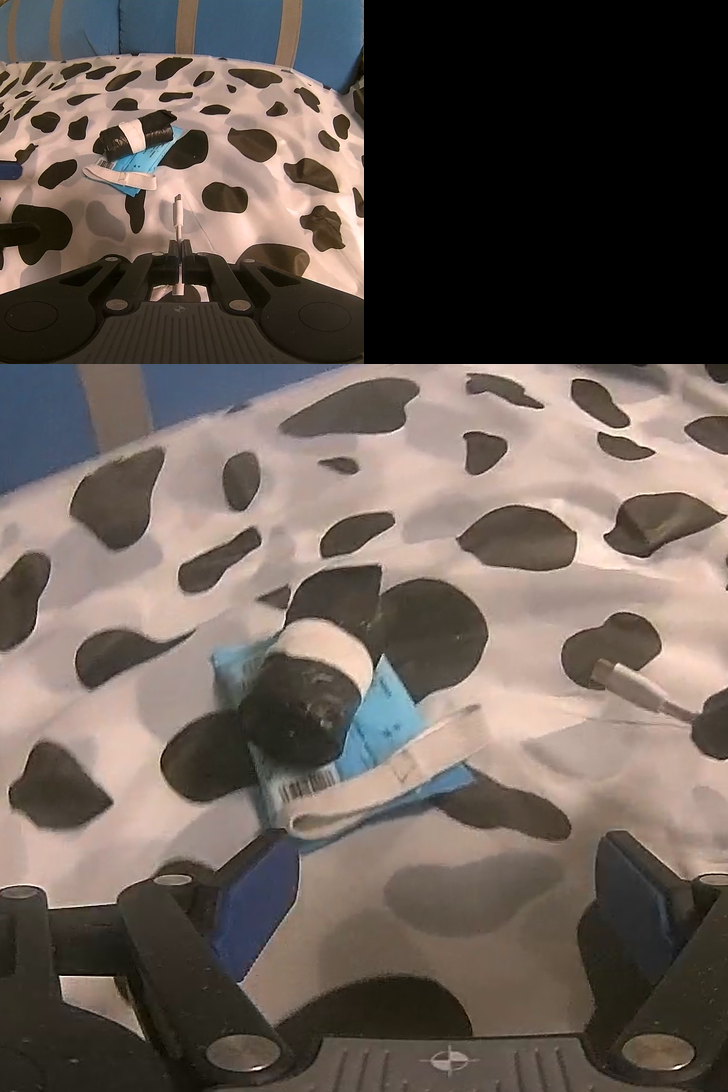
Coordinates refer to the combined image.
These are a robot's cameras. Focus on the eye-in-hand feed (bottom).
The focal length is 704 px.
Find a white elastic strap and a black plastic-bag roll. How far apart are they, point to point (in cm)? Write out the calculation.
White elastic strap: at (393, 777), depth ≈ 26.7 cm
Black plastic-bag roll: at (308, 690), depth ≈ 25.7 cm
Gap in the image plane ≈ 4.5 cm
Depth gap = 26.7 - 25.7 = 1.0 cm
Total distance = √(gap in the image plane² + depth gap²) = √(4.5² + 1.0²) = 4.6 cm
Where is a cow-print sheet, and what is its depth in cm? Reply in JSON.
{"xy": [643, 508], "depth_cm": 41.5}
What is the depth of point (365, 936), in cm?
23.2
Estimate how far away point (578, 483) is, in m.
0.424
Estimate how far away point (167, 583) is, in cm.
39.5
